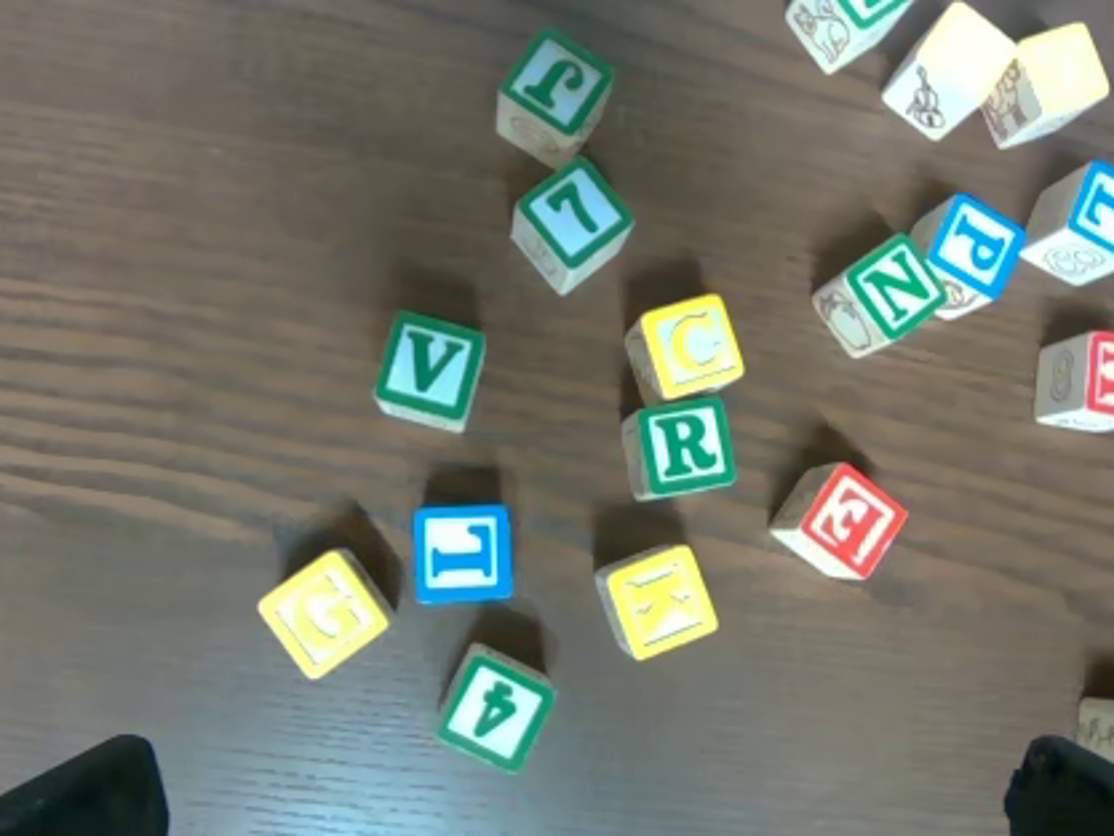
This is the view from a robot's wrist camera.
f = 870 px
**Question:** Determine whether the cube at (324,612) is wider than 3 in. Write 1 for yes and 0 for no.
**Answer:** 0

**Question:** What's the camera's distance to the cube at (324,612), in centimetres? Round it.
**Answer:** 27

